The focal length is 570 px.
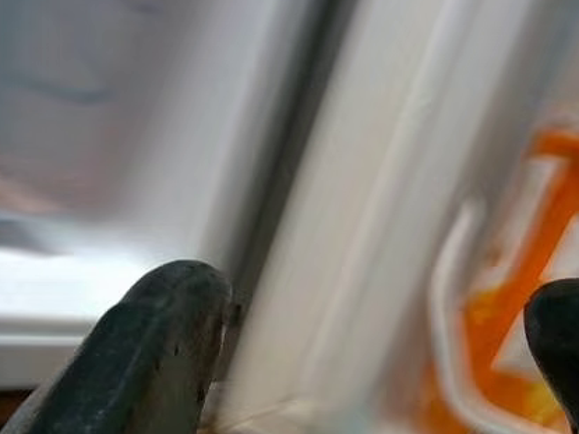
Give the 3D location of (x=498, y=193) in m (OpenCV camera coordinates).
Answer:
(0.053, -0.006, 0.138)

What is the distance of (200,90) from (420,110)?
14.3cm

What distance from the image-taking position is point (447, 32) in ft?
0.529

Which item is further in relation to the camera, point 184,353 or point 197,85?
point 197,85

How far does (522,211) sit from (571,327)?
5.8 centimetres

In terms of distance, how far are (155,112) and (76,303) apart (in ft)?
0.377

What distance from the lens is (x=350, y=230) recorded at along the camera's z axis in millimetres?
186

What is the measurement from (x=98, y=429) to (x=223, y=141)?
200 mm

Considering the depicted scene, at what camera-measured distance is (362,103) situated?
0.628 ft

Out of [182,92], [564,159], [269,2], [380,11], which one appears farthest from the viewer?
[182,92]

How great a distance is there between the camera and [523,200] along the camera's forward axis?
134 mm

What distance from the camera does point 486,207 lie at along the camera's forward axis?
0.138 metres

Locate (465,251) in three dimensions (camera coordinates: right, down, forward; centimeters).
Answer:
(4.4, 0.9, 13.7)

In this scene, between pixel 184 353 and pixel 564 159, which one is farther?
pixel 564 159

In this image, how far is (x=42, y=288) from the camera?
0.842ft

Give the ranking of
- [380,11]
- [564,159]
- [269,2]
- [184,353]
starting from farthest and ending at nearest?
[269,2] → [380,11] → [564,159] → [184,353]

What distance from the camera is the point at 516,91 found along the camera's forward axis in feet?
0.435

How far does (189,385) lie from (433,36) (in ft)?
0.426

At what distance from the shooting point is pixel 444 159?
13.7 cm

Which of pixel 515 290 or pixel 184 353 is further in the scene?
pixel 515 290

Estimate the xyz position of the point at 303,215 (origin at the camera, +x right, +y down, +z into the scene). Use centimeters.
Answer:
(0.5, 0.0, 20.7)

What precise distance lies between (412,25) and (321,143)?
0.170 ft

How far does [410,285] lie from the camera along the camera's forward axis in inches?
5.42
